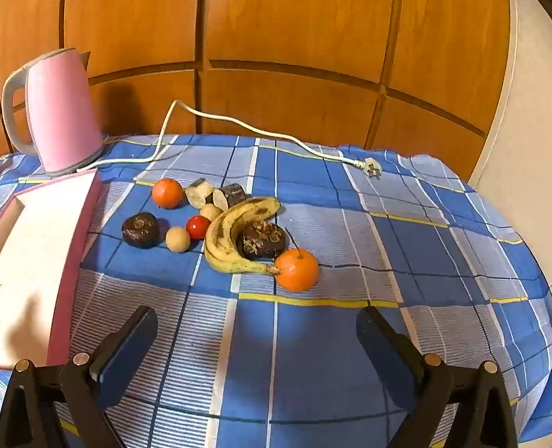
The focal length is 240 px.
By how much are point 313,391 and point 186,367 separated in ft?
0.316

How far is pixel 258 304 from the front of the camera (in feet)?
0.667

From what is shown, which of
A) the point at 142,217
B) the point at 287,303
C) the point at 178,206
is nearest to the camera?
the point at 287,303

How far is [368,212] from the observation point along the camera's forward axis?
1.110ft

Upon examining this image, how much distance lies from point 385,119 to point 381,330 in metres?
0.527

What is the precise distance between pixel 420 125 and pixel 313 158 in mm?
307

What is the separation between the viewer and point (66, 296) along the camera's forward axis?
14.5 centimetres

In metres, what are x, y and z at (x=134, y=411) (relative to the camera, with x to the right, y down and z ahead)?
(-0.095, 0.129, 0.108)

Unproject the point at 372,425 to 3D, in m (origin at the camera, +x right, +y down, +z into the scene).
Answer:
(0.076, 0.148, 0.124)

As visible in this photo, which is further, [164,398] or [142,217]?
[142,217]

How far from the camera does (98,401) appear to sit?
0.128ft

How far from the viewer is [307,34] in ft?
1.194

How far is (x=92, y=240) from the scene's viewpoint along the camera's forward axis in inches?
8.58

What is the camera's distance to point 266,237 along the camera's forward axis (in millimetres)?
240

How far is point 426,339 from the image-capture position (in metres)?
0.185

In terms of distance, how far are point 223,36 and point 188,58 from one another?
8.5cm

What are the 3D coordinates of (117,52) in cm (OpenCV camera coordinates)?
(-33.2, -38.6, 34.5)

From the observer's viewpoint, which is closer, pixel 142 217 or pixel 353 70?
pixel 142 217

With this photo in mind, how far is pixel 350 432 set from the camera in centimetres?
12.0

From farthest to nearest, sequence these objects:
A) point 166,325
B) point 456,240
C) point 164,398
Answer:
point 456,240
point 166,325
point 164,398

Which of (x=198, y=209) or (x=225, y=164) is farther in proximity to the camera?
(x=225, y=164)

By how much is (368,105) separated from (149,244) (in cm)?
49.3

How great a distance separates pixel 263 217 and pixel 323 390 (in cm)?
19.0
